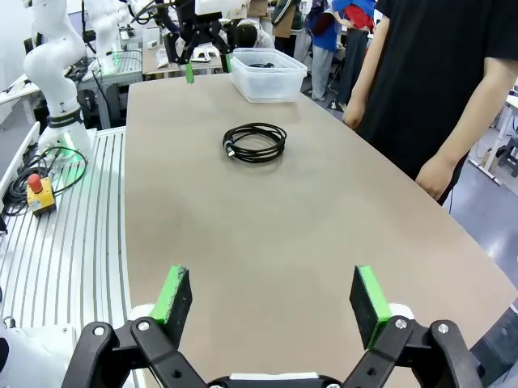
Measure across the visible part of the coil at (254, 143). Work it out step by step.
True size ~ 13.9 cm
Edges: (222, 143), (285, 143)
Size in the image = 285 - 222 = 63 px
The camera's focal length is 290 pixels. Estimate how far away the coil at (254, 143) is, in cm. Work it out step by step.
Distance from the camera = focal length * true size / size in the image = 290 * 13.9 / 63 = 64.0 cm
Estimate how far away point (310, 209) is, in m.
0.508
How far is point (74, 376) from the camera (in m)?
0.063
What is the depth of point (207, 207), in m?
0.494
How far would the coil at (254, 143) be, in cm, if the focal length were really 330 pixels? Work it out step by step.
Distance from the camera = focal length * true size / size in the image = 330 * 13.9 / 63 = 72.8 cm
